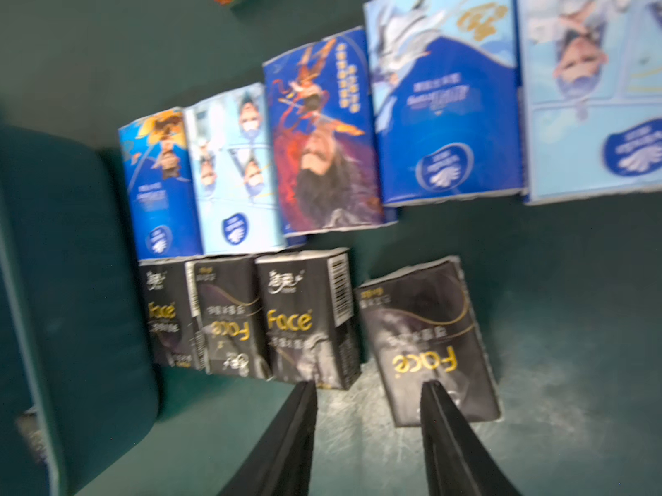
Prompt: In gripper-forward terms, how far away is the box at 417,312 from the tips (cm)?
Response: 3.0 centimeters or so.

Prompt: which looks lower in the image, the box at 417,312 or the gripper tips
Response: In the image, the gripper tips appear lower than the box at 417,312.

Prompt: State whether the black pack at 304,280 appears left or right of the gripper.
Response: Confirmed: left.

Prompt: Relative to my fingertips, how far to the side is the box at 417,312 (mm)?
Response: Approximately 25 millimeters right.

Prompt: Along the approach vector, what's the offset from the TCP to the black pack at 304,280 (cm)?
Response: It's 5.1 centimeters.

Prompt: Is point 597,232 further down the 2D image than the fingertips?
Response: No.

